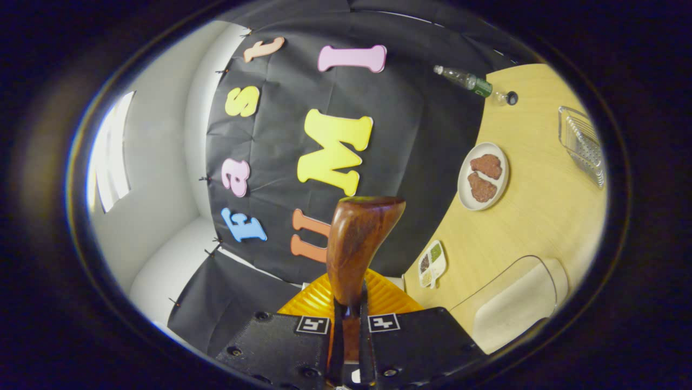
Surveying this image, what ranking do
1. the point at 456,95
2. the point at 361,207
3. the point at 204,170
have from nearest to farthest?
the point at 361,207 → the point at 456,95 → the point at 204,170

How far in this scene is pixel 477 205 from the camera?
38.3 centimetres

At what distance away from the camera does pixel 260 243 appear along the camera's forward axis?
2.840 ft

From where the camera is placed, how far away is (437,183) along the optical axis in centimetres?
60.3

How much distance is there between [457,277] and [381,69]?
832mm

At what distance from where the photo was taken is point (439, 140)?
53.7 centimetres

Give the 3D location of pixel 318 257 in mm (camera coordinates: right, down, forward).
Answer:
(-142, 335, 811)

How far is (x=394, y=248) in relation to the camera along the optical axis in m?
0.73

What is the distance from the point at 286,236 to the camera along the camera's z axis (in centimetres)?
83.4

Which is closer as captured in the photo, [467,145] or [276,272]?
[467,145]

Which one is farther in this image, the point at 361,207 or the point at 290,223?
the point at 290,223

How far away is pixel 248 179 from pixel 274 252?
18.86 inches

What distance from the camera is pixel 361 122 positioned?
0.60 metres

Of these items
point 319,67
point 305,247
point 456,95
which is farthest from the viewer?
point 305,247

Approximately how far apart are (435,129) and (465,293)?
1.970ft

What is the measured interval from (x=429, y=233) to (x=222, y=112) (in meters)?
1.41

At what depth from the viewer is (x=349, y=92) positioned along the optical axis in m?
0.56

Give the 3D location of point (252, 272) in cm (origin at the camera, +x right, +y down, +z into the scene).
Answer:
(-59.6, 52.9, 88.2)

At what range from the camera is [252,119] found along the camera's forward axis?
0.73 meters

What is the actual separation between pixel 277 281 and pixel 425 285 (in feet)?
2.63

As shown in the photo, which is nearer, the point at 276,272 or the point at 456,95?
the point at 456,95

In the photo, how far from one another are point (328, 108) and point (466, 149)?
570 mm

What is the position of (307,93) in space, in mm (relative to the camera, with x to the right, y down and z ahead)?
(-169, -512, 606)
